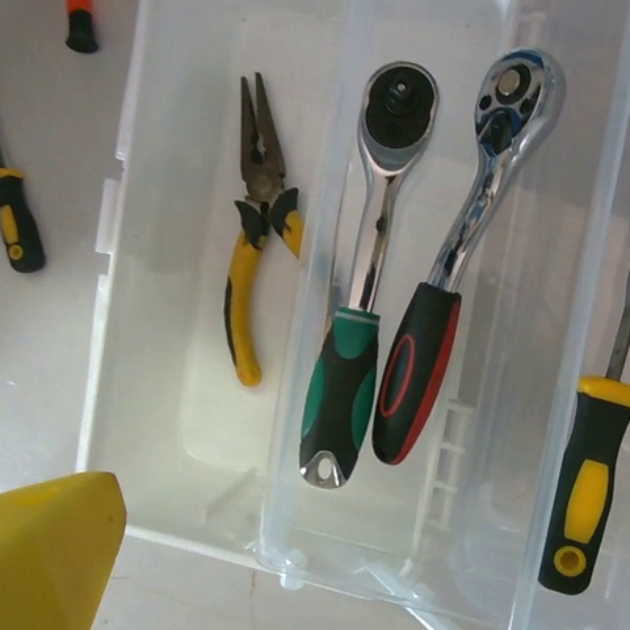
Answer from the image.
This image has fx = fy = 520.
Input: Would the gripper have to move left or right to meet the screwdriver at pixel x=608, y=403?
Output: Looks like right.
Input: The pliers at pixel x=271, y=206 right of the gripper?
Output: No.
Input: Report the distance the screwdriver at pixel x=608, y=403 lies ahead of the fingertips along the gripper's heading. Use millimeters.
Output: Estimated 46 mm.
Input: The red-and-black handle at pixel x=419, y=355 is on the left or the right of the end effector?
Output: Right, judging by the image.
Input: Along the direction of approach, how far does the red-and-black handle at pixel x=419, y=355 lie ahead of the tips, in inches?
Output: Something like 3.2 in.
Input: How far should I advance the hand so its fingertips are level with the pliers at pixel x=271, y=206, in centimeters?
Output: 19.4 cm.
